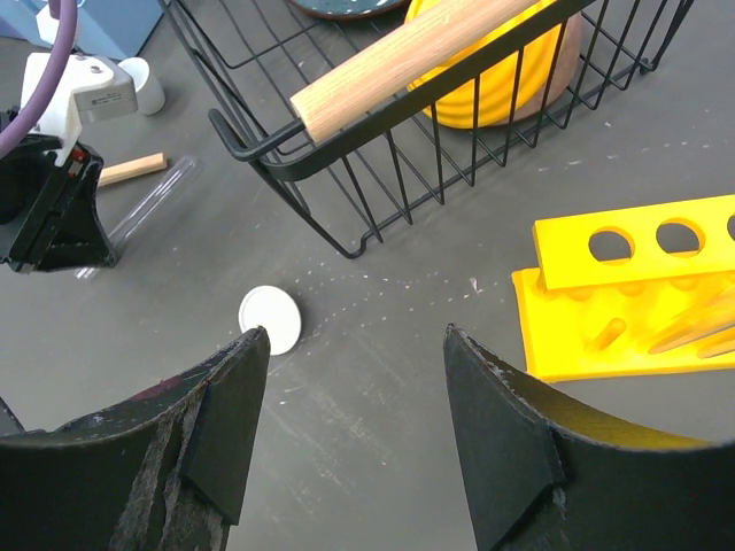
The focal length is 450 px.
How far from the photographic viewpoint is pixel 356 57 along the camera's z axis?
160 millimetres

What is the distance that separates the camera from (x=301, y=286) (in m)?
0.356

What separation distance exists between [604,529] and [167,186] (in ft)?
1.433

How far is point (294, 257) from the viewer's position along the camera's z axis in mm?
365

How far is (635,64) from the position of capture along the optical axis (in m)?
0.331

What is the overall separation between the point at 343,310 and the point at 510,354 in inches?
4.88

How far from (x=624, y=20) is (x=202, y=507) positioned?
1.475 feet

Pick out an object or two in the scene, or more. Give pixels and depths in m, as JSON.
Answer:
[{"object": "yellow rack", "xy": [620, 299], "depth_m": 0.289}]

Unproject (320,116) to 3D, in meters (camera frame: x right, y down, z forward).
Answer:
(-0.016, -0.058, 0.159)

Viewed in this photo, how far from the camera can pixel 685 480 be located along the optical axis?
1.71 inches

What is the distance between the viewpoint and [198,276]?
37.9 cm

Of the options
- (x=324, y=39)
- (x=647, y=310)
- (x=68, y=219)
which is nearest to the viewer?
(x=647, y=310)

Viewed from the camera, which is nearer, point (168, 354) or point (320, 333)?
point (320, 333)

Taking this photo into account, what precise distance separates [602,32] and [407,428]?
1.087ft

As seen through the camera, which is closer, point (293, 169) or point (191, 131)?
point (293, 169)

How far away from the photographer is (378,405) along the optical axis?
315 millimetres

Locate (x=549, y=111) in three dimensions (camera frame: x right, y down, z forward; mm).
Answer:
(144, -132, 353)

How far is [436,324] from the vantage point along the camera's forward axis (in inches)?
12.76
